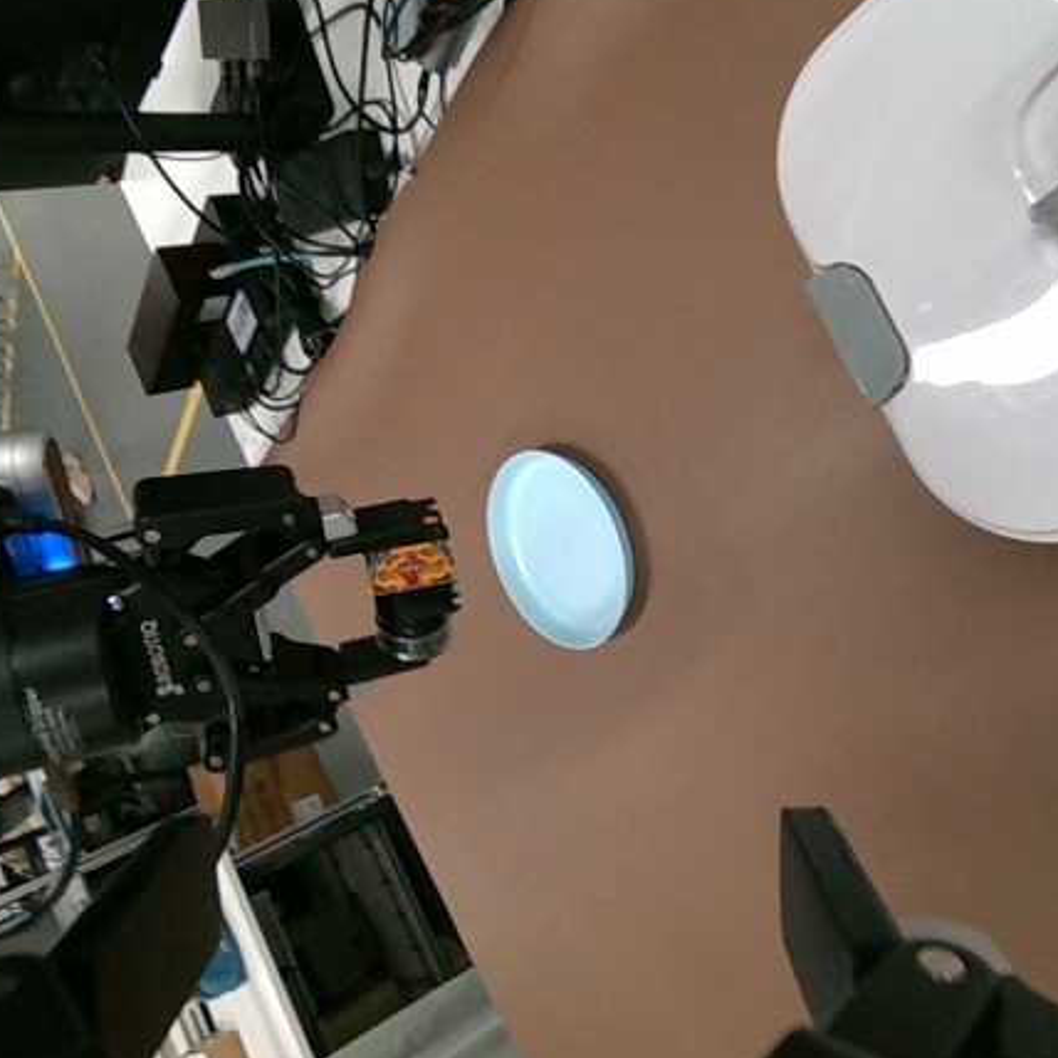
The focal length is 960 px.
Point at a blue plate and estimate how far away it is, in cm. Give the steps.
Position in the image: (562, 552)
Edge pixels: (519, 453), (602, 640)
Size in pixels = sqrt((602 - 519)^2 + (640 - 453)^2) = 205 px
Physical size ≈ 18.2 cm
Distance from the camera = focal length * physical size / size in pixels = 960 * 18.2 / 205 = 85.2 cm
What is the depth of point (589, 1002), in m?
1.038
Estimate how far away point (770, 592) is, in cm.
70.3
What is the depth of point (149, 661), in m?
0.363
